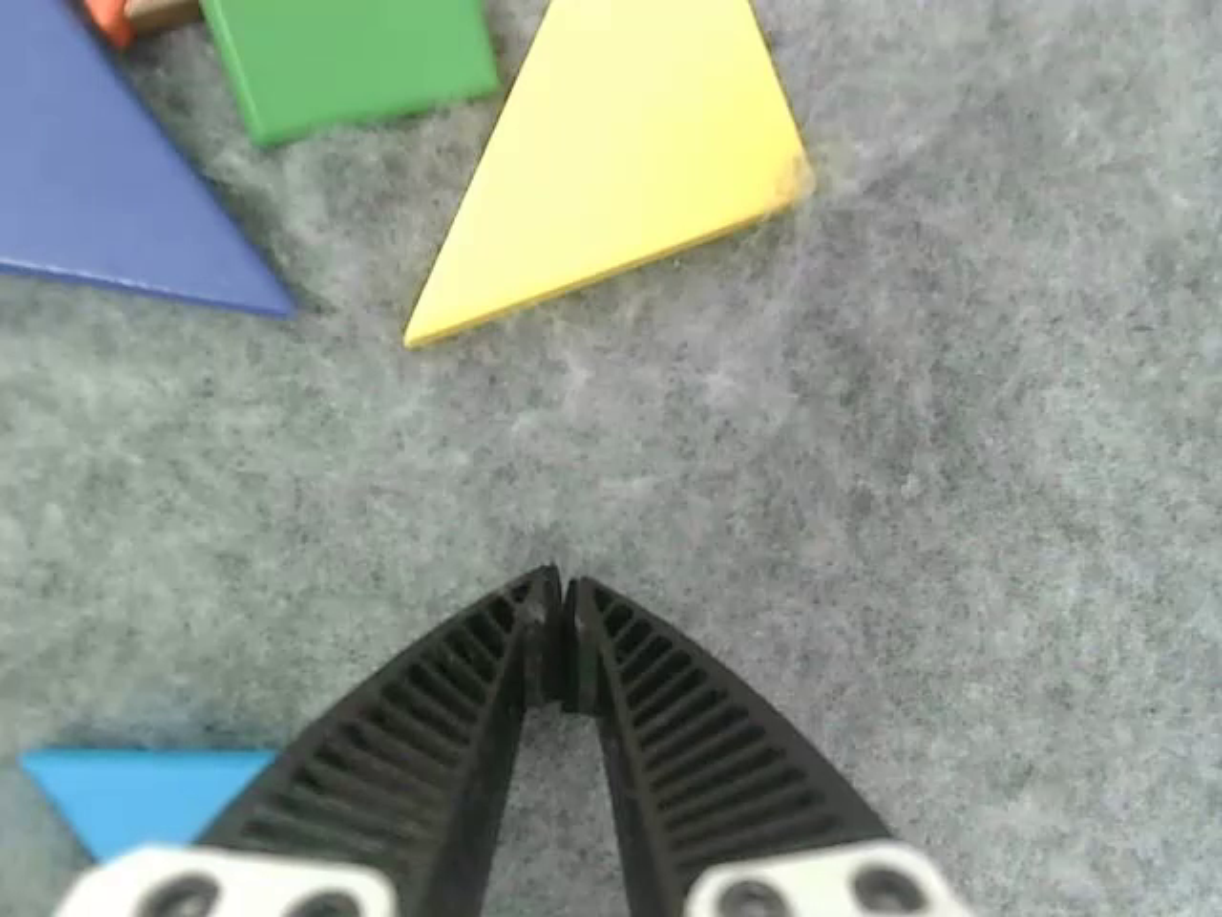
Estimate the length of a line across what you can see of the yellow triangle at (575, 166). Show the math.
Physical span: about 3.6 cm
Edge pixels: (531, 44), (615, 274)
Span in pixels = sqrt((615 - 531)^2 + (274 - 44)^2) = 245 px
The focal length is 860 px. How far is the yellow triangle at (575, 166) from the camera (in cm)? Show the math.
Depth = focal length * physical span / span in pixels = 860 * 3.6 / 245 = 12.6 cm
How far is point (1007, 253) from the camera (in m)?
0.155
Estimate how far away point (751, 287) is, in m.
0.143
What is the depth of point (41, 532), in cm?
11.8
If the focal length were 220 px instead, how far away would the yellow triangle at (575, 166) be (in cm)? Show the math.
Depth = focal length * physical span / span in pixels = 220 * 3.6 / 245 = 3.2 cm
